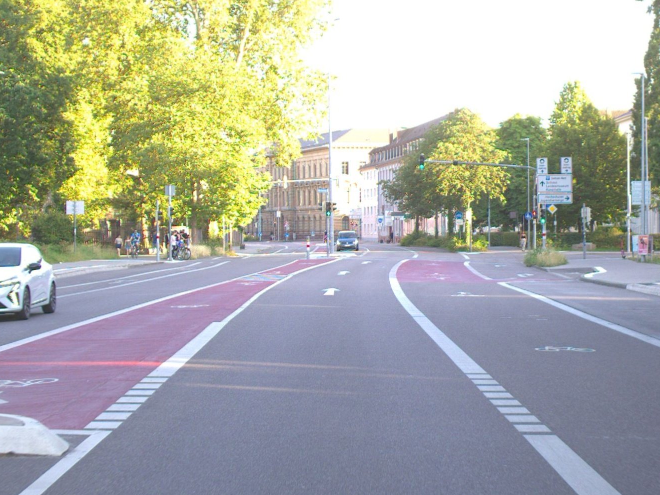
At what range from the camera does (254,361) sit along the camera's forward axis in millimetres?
20334

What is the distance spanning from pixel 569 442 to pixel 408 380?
536 centimetres

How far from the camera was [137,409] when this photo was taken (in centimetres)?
1486

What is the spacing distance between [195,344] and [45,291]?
9812 mm

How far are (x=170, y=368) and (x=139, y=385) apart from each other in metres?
1.91

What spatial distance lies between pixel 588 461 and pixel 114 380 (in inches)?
289

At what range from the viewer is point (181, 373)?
1854 cm

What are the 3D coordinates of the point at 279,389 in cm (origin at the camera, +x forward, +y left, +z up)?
(1672, 49, -138)

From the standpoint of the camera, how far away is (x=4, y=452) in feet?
37.8

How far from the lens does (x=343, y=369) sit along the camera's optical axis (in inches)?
762

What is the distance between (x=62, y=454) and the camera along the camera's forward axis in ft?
37.9

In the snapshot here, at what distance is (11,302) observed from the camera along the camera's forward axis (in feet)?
103

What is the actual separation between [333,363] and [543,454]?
27.7 ft

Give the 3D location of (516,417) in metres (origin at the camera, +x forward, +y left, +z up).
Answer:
(14.32, -1.57, -1.42)

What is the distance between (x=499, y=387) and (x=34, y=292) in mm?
16612

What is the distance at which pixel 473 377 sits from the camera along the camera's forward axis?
18.1 m

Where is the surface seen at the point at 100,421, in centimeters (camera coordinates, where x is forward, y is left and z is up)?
(1385, 185, -139)

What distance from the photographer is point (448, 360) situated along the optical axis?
20543mm
